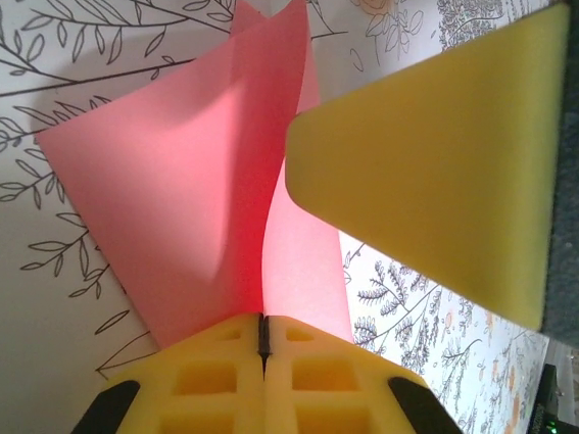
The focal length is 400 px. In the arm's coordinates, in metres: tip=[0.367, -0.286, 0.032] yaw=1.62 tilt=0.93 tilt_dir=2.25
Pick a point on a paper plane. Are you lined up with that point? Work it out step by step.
Paper plane: pixel (181, 170)
Spot straight below the gripper: (222, 323)
Error right in the image ≈ -0.022 m
Error up in the image ≈ 0.038 m
Image right, in the arm's axes = (cos(yaw), sin(yaw)) = (cos(1.62), sin(1.62)) = (-0.049, 0.999)
Image up, in the arm's axes = (-sin(yaw), cos(yaw)) = (-0.999, -0.049)
Move = error right · image right + error up · image up = -0.022 · (-0.049, 0.999) + 0.038 · (-0.999, -0.049) = (-0.037, -0.024) m
New position = tip + move = (0.367, -0.286) + (-0.037, -0.024) = (0.330, -0.310) m
Length of the move = √((-0.037)² + (-0.024)²) = 0.044 m
Lined up (within 0.02 m)? 0.044 ≥ 0.02, so no
